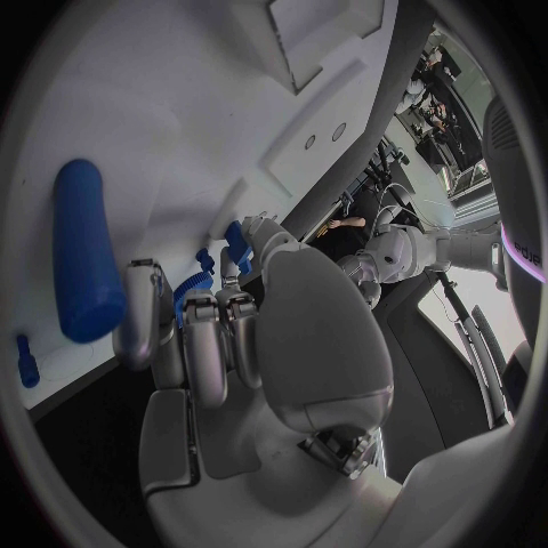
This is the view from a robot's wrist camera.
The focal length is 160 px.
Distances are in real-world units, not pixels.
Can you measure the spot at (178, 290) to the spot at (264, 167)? 5.2 in
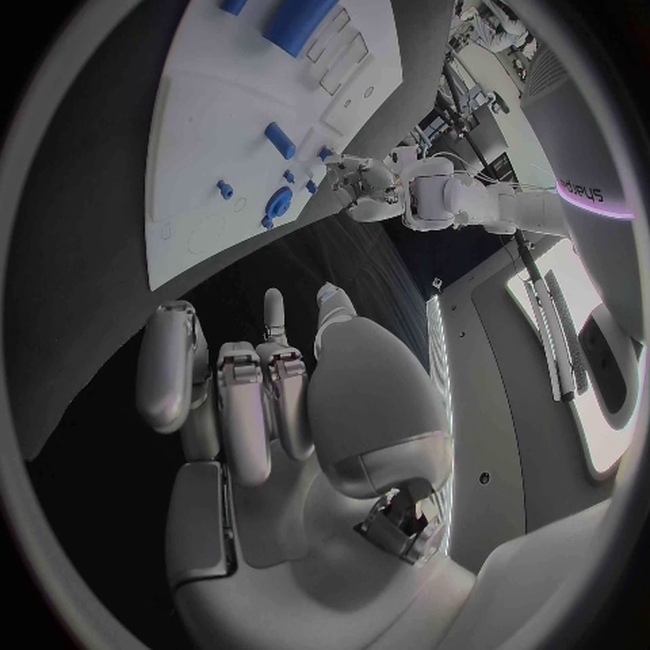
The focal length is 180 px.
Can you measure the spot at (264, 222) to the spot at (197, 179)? 8.1 in
